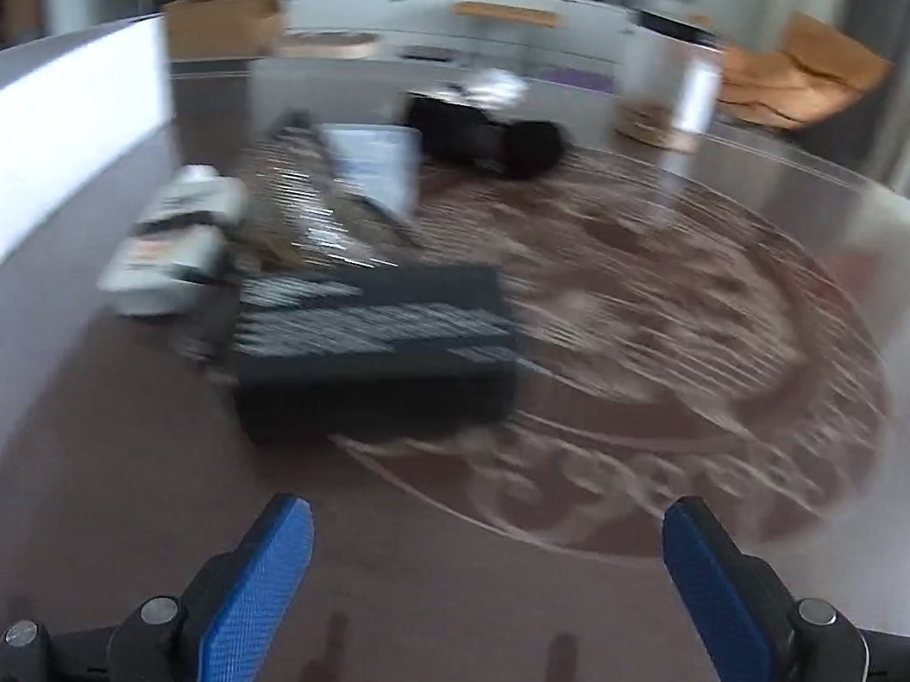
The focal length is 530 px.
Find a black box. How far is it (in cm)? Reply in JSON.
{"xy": [376, 353], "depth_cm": 17.5}
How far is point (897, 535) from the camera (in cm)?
18.1
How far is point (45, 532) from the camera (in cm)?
14.0
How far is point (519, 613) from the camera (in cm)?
15.3
